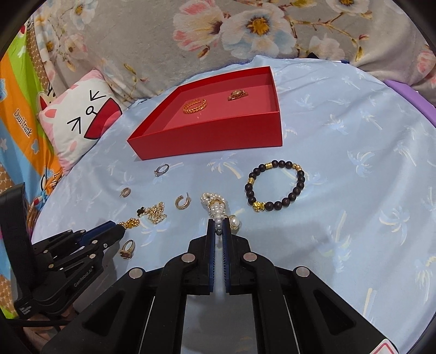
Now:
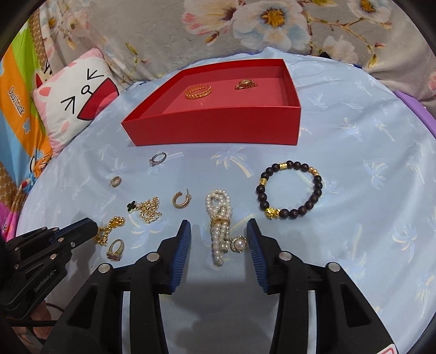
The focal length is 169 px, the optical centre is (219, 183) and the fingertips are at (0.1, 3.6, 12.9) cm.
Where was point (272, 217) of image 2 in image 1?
[259, 210]
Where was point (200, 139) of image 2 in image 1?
[197, 149]
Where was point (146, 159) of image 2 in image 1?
[151, 171]
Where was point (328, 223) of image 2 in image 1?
[311, 212]
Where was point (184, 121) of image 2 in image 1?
[181, 135]
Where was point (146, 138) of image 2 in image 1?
[150, 152]
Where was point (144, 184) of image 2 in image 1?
[150, 192]
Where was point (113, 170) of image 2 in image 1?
[123, 182]
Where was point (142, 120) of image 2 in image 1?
[145, 136]
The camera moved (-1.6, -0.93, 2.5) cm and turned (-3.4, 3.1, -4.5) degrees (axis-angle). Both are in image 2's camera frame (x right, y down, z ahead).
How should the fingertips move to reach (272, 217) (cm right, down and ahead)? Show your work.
Same point in image 1: (259, 210)
Lens distortion: small
Corrected for the turn = (259, 210) rotated by (3.4, -3.1, 4.5) degrees = (247, 202)
Parallax in x = 247 - 272 = -25 px
Pixels from centre = 247 - 219 = 28 px
Depth = (focal length * move right - pixels from centre * move ahead) / parallax = (169 * (-1.6) - 28 * 2.5) / (-25) = (-270.4 - 70) / (-25) = -340.4 / (-25) = 13.6 cm
Right of the camera: about 4.5 cm
Down from the camera: about 2.9 cm
Offset = (right, down, depth) - fingertips = (4.5, 2.9, 13.6) - (0.1, 3.6, 12.9) = (4.4, -0.7, 0.7) cm
Between the fingers? maybe
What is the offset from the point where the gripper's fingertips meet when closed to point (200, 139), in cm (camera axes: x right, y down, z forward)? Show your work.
Same point in image 1: (197, 149)
Lens distortion: small
Corrected for the turn = (197, 149) rotated by (3.4, -3.1, 4.5) degrees = (190, 136)
Parallax in x = 190 - 200 = -10 px
Pixels from centre = 190 - 219 = -29 px
Depth = (focal length * move right - pixels from centre * move ahead) / parallax = (169 * (-1.6) - (-29) * 2.5) / (-10) = (-270.4 - (-72.5)) / (-10) = -197.9 / (-10) = 19.8 cm
Right of the camera = (x - centre x) * depth / focal length = (200 - 219) * 19.8 / 169 = -2.2 cm
Down from the camera = (y - centre y) * depth / focal length = (139 - 183) * 19.8 / 169 = -5.2 cm
Offset = (right, down, depth) - fingertips = (-2.2, -5.2, 19.8) - (0.1, 3.6, 12.9) = (-2.3, -8.8, 6.9) cm
Between the fingers? no
